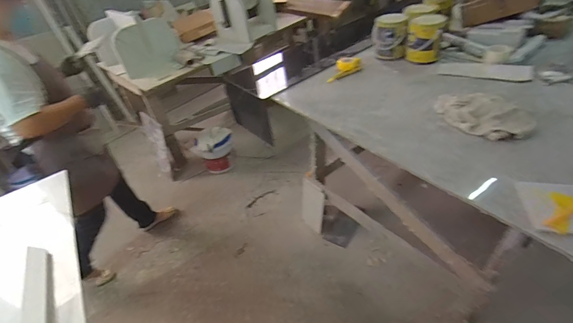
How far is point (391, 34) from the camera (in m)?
1.329
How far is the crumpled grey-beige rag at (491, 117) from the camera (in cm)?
99.2
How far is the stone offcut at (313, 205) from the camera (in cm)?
177.5
